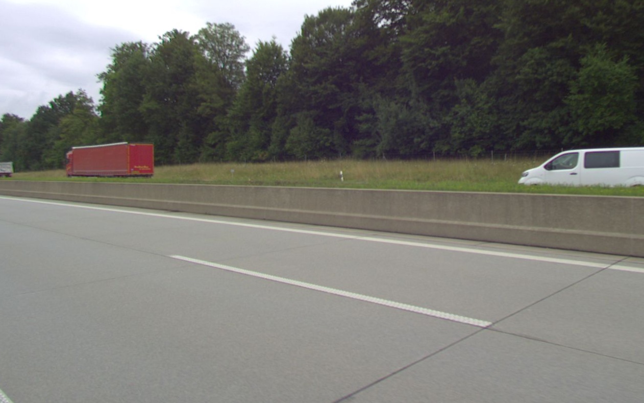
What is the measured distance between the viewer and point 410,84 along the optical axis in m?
51.5

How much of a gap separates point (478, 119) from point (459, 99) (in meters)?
2.70

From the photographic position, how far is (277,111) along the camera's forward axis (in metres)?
69.4

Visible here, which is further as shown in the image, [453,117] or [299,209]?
[453,117]

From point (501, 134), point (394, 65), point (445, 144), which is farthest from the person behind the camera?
point (394, 65)

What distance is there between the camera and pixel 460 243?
979 centimetres

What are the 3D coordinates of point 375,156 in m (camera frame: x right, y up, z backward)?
(5.94, 4.89, -55.74)

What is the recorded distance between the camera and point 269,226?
13598 millimetres

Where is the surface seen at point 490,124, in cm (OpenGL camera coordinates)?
(1472, 651, -4317)

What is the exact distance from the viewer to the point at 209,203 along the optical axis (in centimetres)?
1758

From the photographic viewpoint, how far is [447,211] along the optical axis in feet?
35.3

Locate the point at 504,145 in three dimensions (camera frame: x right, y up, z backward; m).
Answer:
(16.21, 4.82, -43.81)

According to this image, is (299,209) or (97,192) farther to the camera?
(97,192)

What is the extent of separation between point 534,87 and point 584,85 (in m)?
4.46

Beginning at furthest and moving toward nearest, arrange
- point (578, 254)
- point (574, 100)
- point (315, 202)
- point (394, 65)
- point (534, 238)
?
point (394, 65) > point (574, 100) > point (315, 202) > point (534, 238) > point (578, 254)

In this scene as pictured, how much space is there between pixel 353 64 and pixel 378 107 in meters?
7.48

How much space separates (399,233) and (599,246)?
4.23 metres

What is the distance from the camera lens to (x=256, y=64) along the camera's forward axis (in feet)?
235

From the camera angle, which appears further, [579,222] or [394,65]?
[394,65]

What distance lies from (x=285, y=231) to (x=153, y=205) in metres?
9.73

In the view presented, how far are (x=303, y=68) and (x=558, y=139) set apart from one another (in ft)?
111

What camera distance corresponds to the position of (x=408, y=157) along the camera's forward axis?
53.5m

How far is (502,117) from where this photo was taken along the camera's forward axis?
1762 inches
